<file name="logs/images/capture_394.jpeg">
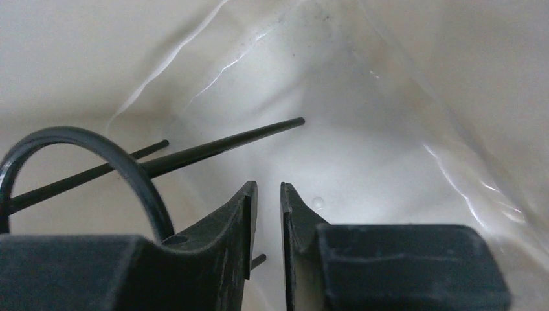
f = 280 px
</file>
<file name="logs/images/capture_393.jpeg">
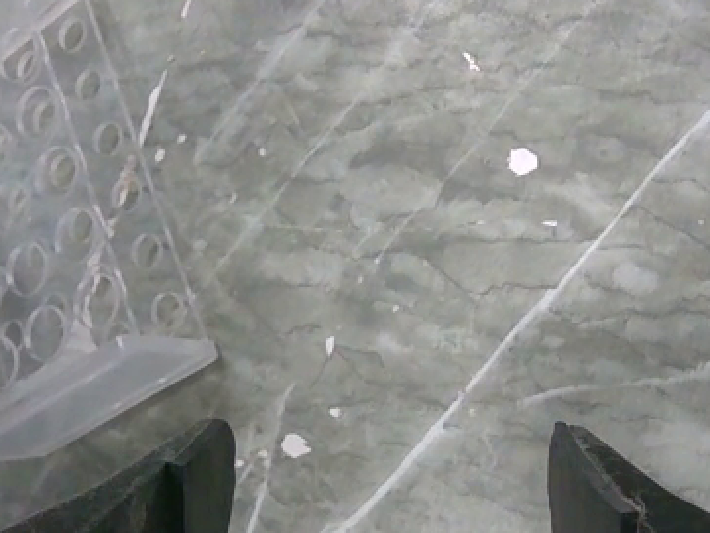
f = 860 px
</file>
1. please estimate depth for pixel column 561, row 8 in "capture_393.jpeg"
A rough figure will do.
207 mm
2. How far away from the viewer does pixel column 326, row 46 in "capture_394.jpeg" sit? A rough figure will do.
182 mm
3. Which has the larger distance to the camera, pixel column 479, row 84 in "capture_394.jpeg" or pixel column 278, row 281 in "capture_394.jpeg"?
pixel column 278, row 281 in "capture_394.jpeg"
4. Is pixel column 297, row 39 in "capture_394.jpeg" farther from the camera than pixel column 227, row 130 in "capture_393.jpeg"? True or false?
false
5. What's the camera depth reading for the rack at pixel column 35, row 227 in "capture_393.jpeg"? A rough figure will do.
280 mm
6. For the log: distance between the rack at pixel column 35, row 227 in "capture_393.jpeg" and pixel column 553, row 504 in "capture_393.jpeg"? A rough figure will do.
201 mm
